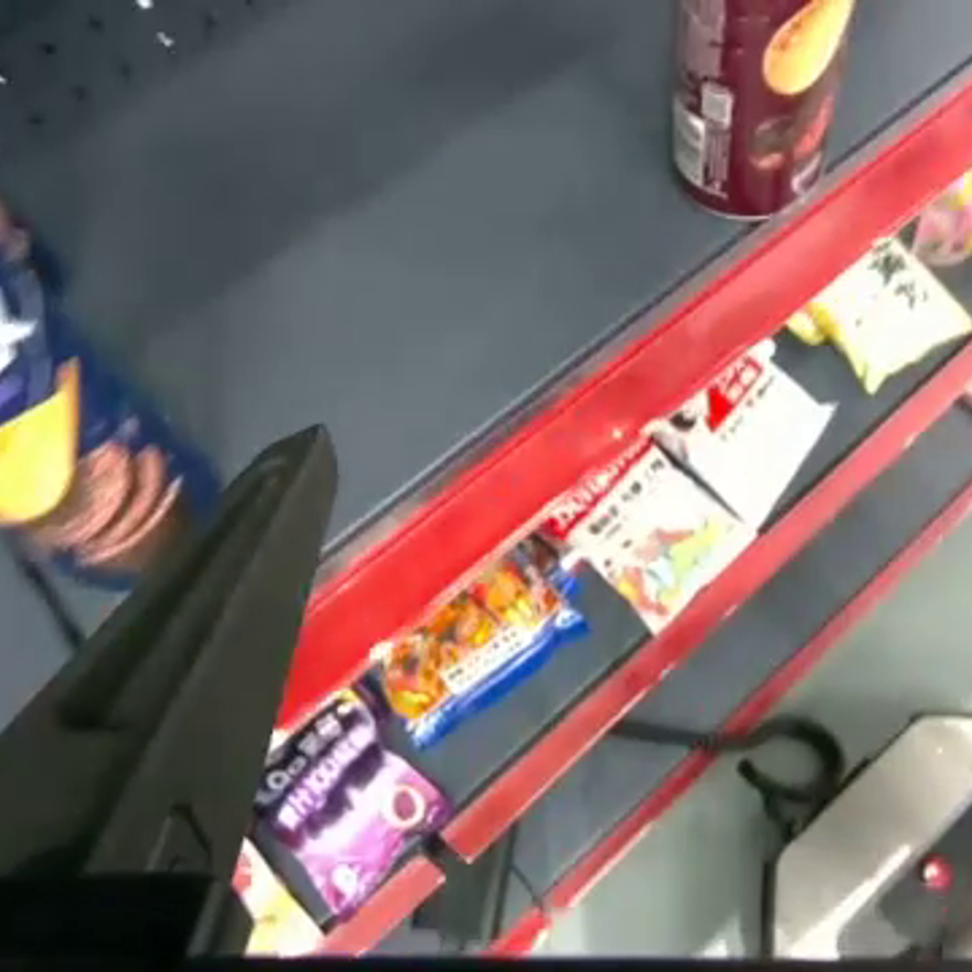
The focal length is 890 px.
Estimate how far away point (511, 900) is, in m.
1.03
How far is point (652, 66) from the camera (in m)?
0.44
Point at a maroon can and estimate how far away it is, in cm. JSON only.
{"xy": [760, 44], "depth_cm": 31.8}
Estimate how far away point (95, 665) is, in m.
0.08
